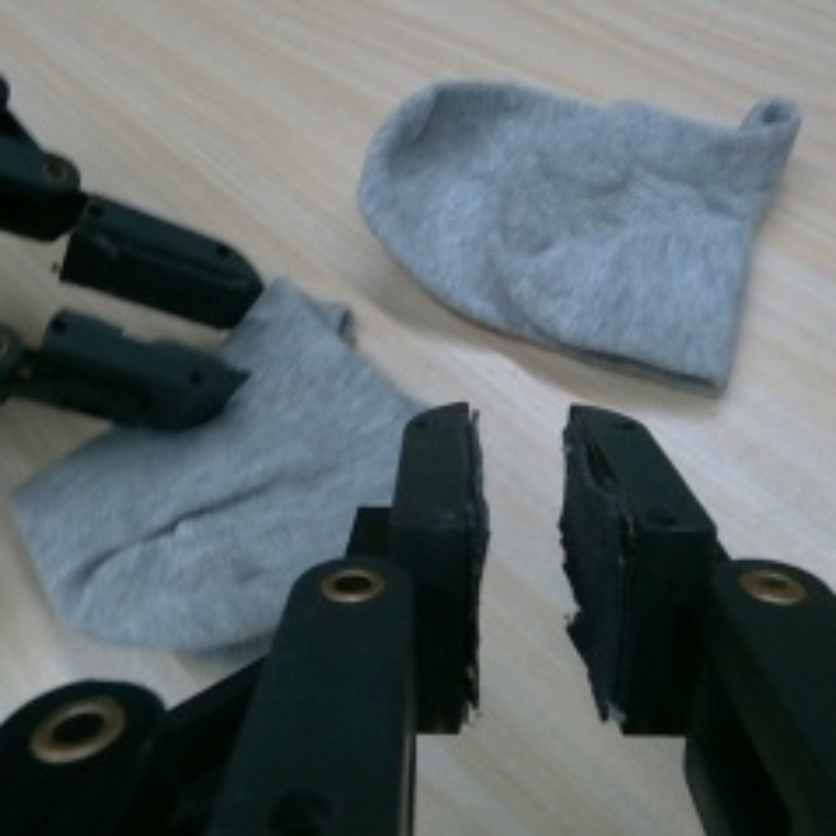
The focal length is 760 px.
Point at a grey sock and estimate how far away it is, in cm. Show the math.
Pixel: (564, 211)
Edges: (373, 145), (748, 245)
Apparent size = √((748 − 373)² + (245 − 145)²) = 388 px
Real size ≈ 9.2 cm
Distance = focal length × real size / apparent size = 760 × 9.2 / 388 = 18.0 cm
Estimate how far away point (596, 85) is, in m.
0.224
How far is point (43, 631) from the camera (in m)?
0.160
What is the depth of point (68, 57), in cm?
26.4
